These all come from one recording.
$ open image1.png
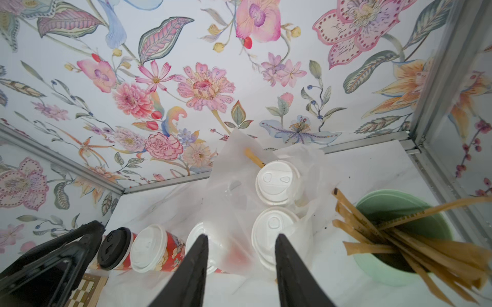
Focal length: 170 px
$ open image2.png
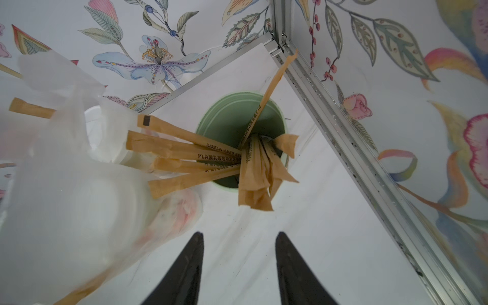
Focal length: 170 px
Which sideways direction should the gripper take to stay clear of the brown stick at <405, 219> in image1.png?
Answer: left
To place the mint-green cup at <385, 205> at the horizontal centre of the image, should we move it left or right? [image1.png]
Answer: left
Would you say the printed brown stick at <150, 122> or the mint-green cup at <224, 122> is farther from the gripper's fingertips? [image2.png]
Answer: mint-green cup
